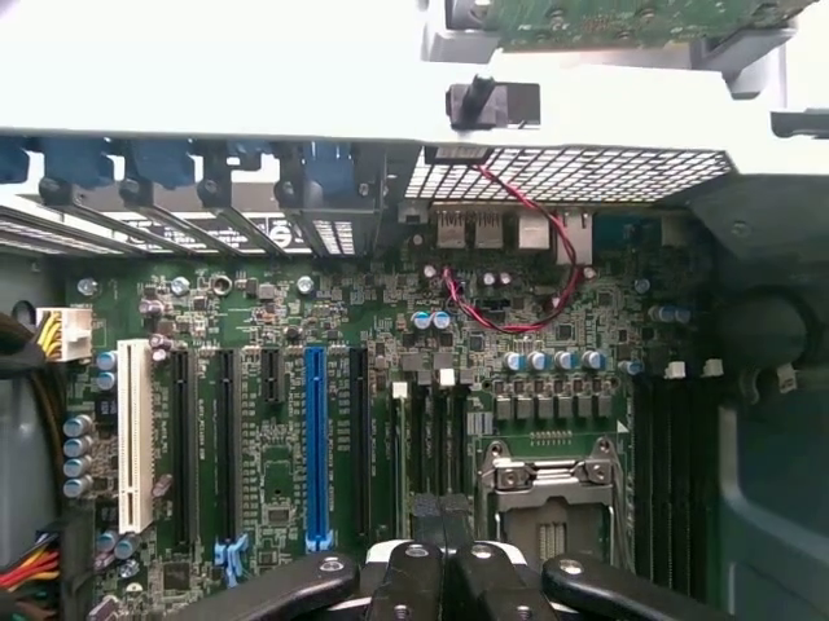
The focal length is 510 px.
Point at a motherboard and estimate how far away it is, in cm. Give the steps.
Location: (268, 410)
Edges: (71, 443), (633, 394)
Apparent size = sqrt((633 - 71)^2 + (443 - 394)^2) = 564 px
True size: about 27.4 cm
Distance = focal length * true size / apparent size = 510 * 27.4 / 564 = 24.8 cm
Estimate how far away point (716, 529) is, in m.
0.270
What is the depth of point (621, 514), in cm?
26.1
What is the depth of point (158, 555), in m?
0.242
